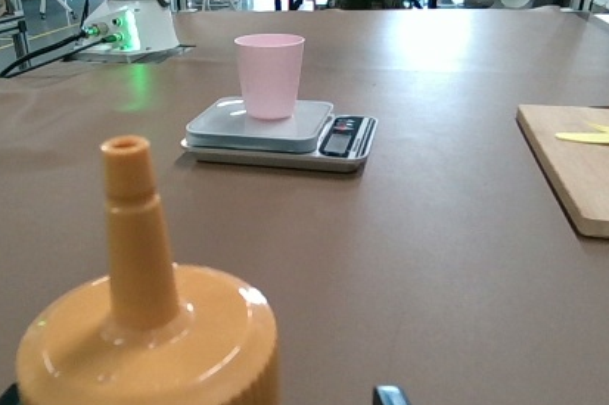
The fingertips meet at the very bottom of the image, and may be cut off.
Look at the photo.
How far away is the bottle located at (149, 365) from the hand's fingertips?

approximately 0.067 meters

